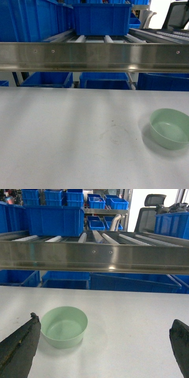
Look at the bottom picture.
What is the depth value of the office chair at (147, 214)? Tell me briefly. Answer: Around 194.2 cm.
The bowl at (64, 326) is how far from the camera? Tell me briefly. Answer: That's 43.7 cm.
For this image, determine the depth of point (174, 234). Tell me briefly. Answer: Point (174, 234) sits about 108.0 cm away.
Does point (180, 234) or point (44, 319) sit farther from the camera? Tell me briefly. Answer: Point (180, 234) is deeper.
Point (177, 239) is further than point (144, 265) by how much? Tell me briefly. Answer: Point (177, 239) sits 31.4 cm further back.
